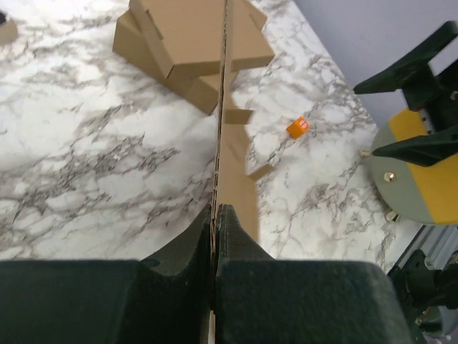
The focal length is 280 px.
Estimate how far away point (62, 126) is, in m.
0.361
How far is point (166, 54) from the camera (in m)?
0.368
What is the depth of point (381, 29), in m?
0.694
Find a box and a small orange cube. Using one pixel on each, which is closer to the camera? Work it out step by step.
Box: at (182, 30), depth ≈ 39.4 cm
Small orange cube: at (299, 125), depth ≈ 54.0 cm
Depths: 39.4 < 54.0
Answer: box
